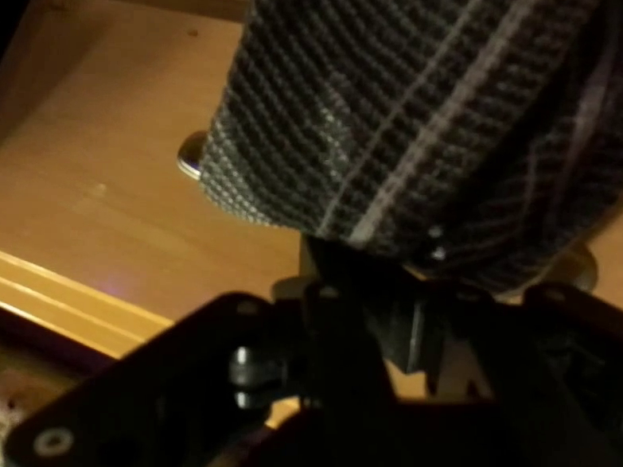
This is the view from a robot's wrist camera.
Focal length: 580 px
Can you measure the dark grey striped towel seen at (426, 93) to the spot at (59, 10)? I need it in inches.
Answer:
Straight line: 6.0in.
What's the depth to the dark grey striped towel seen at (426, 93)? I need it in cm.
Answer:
Roughly 13.2cm from the viewpoint.
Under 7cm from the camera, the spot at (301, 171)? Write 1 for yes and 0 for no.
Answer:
0
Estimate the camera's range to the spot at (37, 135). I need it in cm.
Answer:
It's roughly 19.7cm from the lens.
